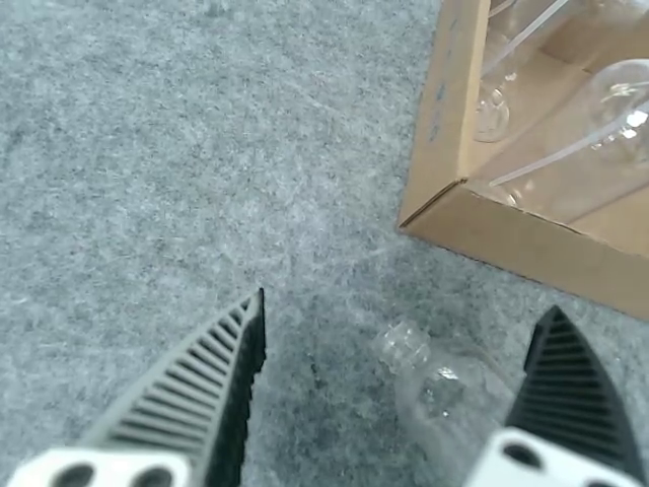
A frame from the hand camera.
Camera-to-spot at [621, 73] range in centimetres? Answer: 15.0
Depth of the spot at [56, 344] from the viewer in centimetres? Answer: 15.3
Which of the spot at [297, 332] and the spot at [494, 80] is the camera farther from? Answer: spot at [494, 80]
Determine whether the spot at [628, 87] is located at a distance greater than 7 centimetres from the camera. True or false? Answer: true
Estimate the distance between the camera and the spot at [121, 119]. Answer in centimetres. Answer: 18.1
